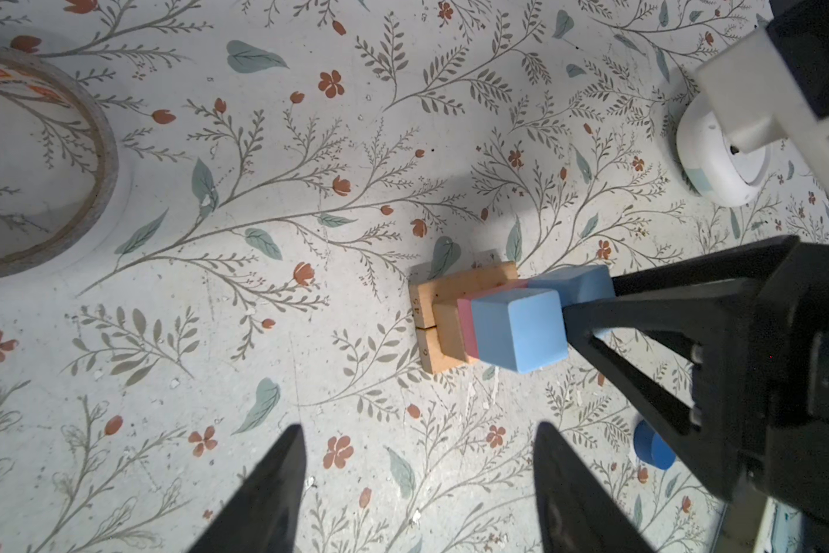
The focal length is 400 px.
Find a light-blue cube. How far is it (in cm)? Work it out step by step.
Location: (517, 316)
Endpoints: (476, 337), (564, 324)
Size in the image = √((564 - 476)² + (337 - 324)²) = 89 px
Physical size ≈ 4.1 cm
Distance from the camera = focal length · physical size / size in the image = 400 · 4.1 / 89 = 18.4 cm
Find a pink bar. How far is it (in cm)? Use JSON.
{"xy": [466, 306], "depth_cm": 20.2}
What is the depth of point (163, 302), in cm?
19.4
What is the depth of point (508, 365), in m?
0.175
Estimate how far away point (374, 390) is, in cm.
23.2
